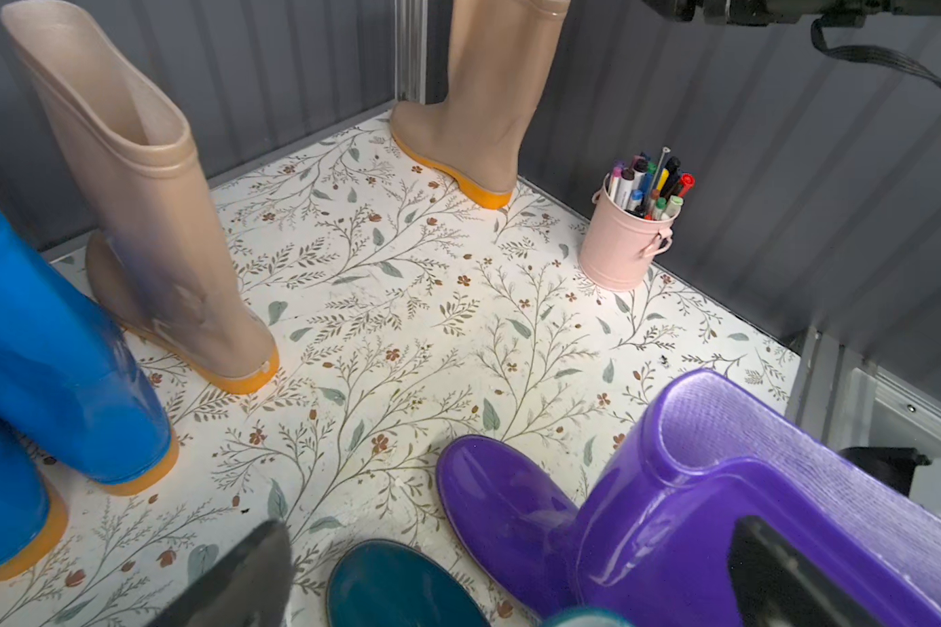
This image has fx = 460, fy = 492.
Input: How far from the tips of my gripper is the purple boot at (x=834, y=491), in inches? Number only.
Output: 5.9
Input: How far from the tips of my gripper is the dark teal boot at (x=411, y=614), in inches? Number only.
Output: 10.3
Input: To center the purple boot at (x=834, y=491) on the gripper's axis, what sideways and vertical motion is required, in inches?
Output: right: 4.9 / down: 2.3
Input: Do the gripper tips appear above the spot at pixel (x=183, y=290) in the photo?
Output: no
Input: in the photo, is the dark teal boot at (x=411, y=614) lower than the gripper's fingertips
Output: yes
